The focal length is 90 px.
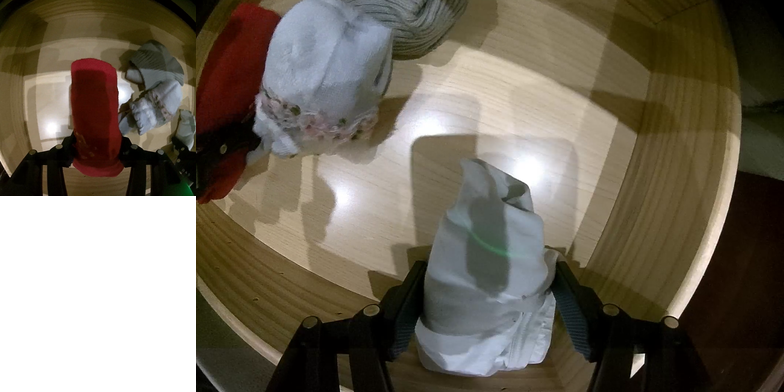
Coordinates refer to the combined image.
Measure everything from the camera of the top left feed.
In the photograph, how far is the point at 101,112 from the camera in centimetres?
7.6

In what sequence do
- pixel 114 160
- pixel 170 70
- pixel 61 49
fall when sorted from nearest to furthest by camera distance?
pixel 114 160, pixel 170 70, pixel 61 49

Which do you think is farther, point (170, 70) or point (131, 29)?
point (131, 29)

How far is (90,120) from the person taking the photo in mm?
76

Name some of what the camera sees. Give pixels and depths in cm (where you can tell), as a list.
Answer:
- red rolled garment (94, 105): 7.7 cm
- grey ribbed roll (150, 60): 10.0 cm
- wooden drawer (15, 75)

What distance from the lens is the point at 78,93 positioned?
80 mm

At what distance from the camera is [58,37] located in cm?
11.6

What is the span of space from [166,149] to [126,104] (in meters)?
0.147

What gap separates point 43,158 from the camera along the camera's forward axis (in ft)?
0.191

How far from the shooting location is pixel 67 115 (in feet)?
0.399

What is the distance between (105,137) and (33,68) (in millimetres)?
140

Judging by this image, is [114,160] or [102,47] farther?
[102,47]

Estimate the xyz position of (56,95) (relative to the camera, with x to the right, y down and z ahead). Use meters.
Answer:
(-0.057, -0.004, 0.119)

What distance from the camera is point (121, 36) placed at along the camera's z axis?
124 mm

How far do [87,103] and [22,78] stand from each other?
0.122 metres

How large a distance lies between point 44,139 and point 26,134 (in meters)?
0.035

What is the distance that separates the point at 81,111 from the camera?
0.258 ft

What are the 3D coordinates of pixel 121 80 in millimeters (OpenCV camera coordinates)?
(33, -25, 126)
